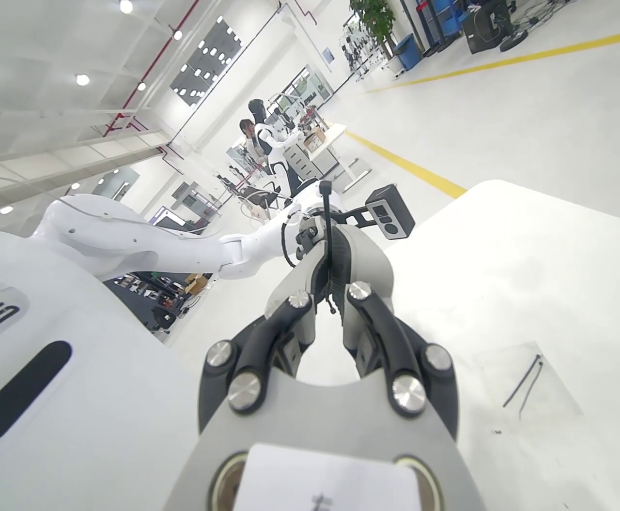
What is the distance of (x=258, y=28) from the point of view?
17.375ft

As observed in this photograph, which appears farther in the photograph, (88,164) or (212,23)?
(212,23)

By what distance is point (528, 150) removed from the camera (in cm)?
143.5

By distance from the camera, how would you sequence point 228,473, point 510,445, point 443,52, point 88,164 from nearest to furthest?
point 228,473
point 510,445
point 443,52
point 88,164

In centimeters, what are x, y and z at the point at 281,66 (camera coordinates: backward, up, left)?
(-566.0, 454.5, 123.3)

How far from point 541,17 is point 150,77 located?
289.30 inches

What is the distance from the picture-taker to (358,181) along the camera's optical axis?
2798 mm

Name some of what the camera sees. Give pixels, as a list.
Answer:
- zip tie [326, 200]

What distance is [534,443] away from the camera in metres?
0.289

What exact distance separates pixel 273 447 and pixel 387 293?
0.225ft

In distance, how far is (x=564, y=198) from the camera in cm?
110.3

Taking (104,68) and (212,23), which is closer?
(104,68)

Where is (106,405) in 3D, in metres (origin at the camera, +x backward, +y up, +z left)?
(-0.210, -0.162, 0.216)

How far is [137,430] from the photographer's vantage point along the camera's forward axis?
0.221m

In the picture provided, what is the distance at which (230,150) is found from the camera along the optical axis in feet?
18.949

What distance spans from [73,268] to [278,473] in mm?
343

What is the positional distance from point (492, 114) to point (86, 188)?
7.855m

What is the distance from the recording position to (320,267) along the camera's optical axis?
0.107m
